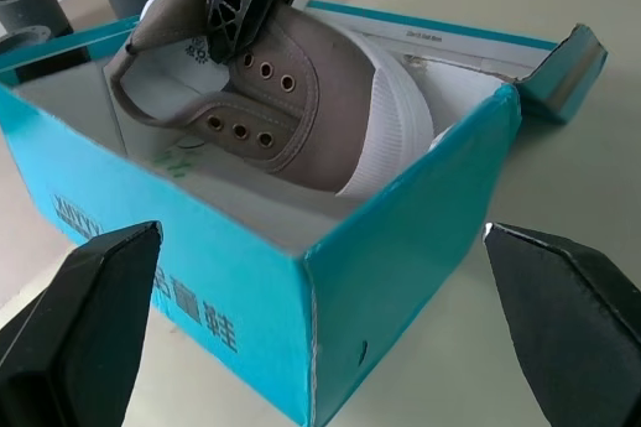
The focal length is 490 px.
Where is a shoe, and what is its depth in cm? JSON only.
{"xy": [317, 108], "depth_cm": 20.9}
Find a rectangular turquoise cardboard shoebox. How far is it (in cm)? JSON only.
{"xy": [296, 282], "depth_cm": 12.5}
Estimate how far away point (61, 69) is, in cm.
23.9
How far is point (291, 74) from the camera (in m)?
0.213
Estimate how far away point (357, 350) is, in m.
0.166
